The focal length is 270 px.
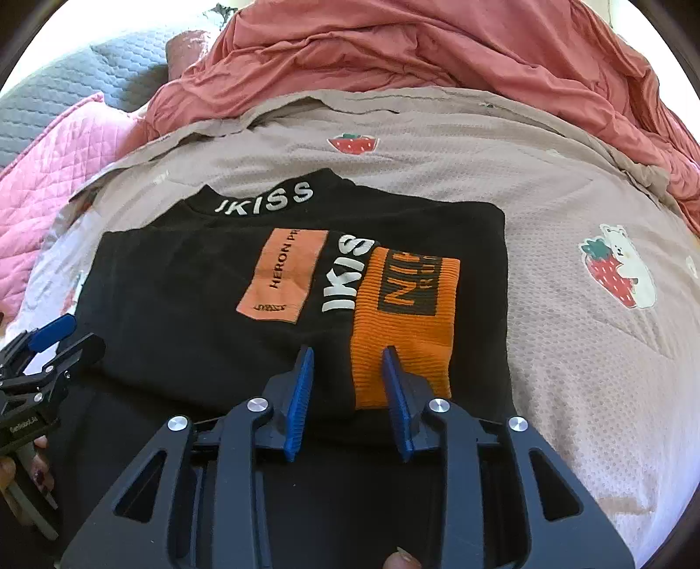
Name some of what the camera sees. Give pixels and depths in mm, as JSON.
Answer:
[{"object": "bed", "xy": [568, 350], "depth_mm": 116}]

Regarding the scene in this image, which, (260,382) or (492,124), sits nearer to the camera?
(260,382)

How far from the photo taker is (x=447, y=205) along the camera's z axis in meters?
0.177

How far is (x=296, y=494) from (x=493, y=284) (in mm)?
148

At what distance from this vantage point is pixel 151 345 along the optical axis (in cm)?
12.9

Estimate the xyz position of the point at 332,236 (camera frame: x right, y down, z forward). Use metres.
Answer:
(-0.010, -0.033, 0.169)

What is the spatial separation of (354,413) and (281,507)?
0.057 m

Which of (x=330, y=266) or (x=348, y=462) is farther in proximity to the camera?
(x=330, y=266)

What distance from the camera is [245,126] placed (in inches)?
14.69

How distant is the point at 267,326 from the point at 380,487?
9.9 cm

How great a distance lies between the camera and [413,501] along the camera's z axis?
85 millimetres

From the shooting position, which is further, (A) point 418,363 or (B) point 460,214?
(B) point 460,214

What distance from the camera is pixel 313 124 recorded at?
0.331 metres

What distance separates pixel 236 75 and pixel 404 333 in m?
0.533

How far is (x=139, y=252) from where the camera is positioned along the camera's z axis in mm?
181

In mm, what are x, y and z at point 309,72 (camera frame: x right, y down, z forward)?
(-69, -387, 365)

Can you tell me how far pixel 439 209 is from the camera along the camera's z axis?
173 mm

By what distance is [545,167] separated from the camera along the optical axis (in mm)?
228
